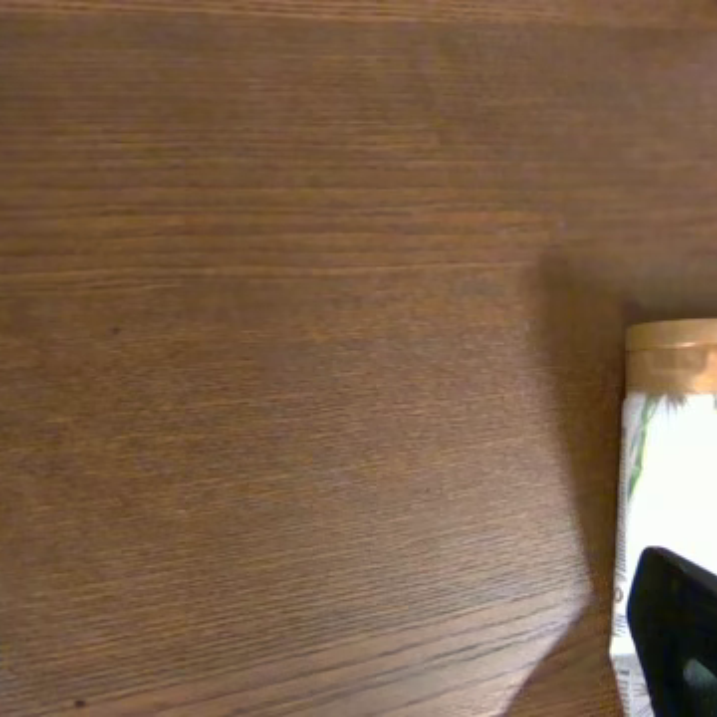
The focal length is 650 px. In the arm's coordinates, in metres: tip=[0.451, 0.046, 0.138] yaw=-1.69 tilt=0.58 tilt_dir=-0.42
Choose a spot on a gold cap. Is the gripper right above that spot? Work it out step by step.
Gold cap: pixel (696, 355)
Where the gripper would land: (233, 488)
Error right in the image ≈ 0.167 m
Error up in the image ≈ 0.051 m
Image right, in the arm's axes = (cos(yaw), sin(yaw)) = (cos(-1.69), sin(-1.69)) = (-0.119, -0.993)
Image up, in the arm's axes = (-sin(yaw), cos(yaw)) = (0.993, -0.119)
Move = error right × image right + error up × image up = 0.167 × (-0.119, -0.993) + 0.051 × (0.993, -0.119) = (0.031, -0.172) m
New position = tip + move = (0.451, 0.046) + (0.031, -0.172) = (0.482, -0.126) m
Length of the move = √(0.031² + (-0.172)²) = 0.175 m
Lined up (within 0.02 m)? 0.175 ≥ 0.02, so no
